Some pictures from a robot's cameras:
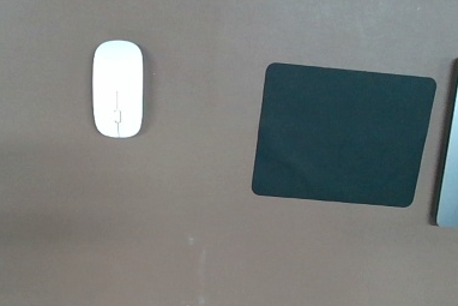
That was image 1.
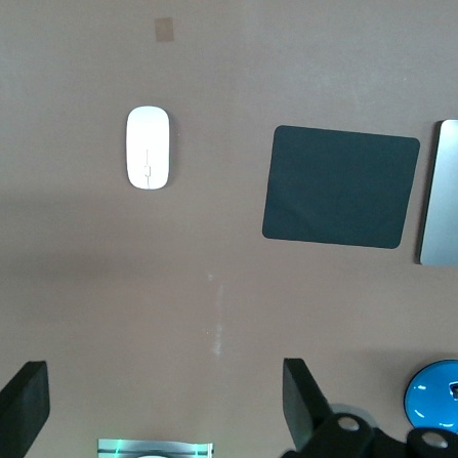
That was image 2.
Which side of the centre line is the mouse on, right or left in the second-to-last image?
left
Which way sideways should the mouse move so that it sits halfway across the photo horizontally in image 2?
right
